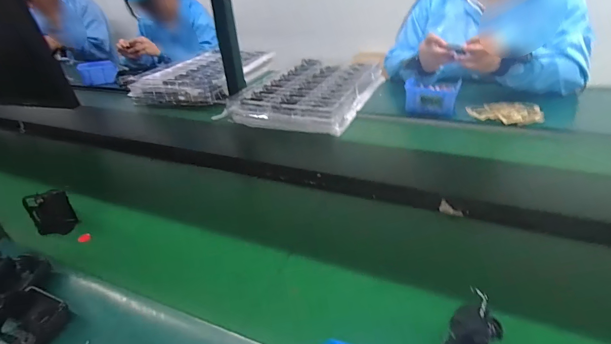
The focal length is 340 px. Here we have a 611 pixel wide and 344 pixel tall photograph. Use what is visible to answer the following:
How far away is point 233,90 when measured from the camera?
1006mm

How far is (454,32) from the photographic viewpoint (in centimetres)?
102.3

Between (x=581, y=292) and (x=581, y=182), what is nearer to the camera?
(x=581, y=292)

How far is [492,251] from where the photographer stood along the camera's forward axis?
1.670 feet

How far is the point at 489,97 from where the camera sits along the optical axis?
43.23 inches

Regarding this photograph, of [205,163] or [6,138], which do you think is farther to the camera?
[6,138]

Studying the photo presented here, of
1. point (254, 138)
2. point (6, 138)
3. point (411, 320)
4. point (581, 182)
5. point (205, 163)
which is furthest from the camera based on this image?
point (6, 138)

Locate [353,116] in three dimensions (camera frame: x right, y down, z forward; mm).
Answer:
(120, -138, 854)

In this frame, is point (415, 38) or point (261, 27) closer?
point (415, 38)

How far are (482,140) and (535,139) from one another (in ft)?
0.313

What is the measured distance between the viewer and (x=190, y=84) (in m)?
1.011

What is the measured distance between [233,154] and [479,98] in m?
0.797

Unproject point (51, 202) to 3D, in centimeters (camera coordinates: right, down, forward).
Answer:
(-40.7, 4.9, 55.0)

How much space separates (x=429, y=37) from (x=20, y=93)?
1362 mm

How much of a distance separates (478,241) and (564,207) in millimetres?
198

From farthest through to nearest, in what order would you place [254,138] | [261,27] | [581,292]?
1. [261,27]
2. [254,138]
3. [581,292]

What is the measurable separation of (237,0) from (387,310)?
2.234m

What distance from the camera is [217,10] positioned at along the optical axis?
2.987 feet

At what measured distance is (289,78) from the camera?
41.03 inches

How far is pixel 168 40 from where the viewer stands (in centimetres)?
152.9

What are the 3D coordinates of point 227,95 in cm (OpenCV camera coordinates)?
(-23.6, -23.2, 103.8)

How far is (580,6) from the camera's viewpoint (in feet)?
2.881

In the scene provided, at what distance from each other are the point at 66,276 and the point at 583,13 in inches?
47.86
